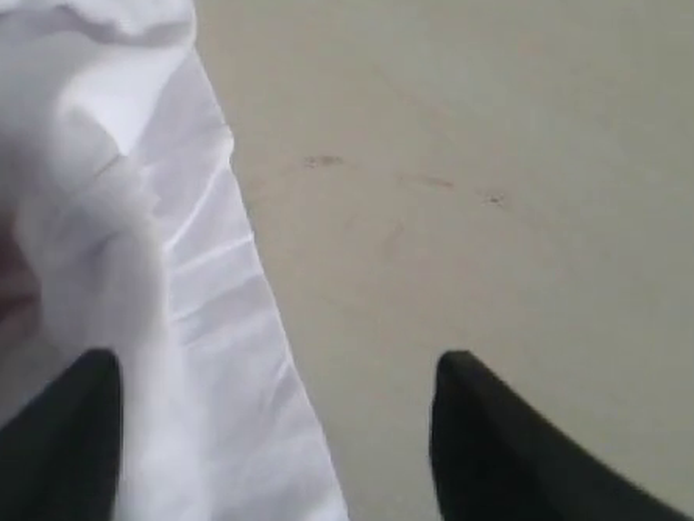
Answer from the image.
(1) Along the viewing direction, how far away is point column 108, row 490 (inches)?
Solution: 4.1
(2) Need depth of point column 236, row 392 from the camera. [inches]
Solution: 7.3
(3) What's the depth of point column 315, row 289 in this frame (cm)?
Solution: 19.6
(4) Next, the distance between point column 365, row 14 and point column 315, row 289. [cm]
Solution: 8.6
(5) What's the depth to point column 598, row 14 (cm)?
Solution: 24.0
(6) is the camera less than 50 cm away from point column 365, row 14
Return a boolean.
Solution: True
